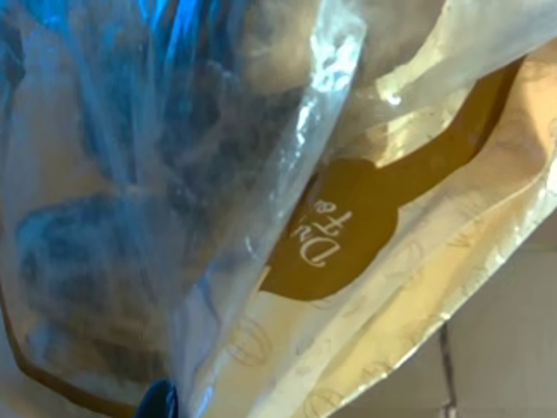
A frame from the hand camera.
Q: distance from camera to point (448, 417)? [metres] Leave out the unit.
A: 0.778
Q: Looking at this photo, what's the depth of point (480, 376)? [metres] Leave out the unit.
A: 0.797
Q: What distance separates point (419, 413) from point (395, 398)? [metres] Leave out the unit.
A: 0.035
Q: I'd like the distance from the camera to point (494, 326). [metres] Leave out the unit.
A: 0.819
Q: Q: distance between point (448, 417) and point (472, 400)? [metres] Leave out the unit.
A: 0.040
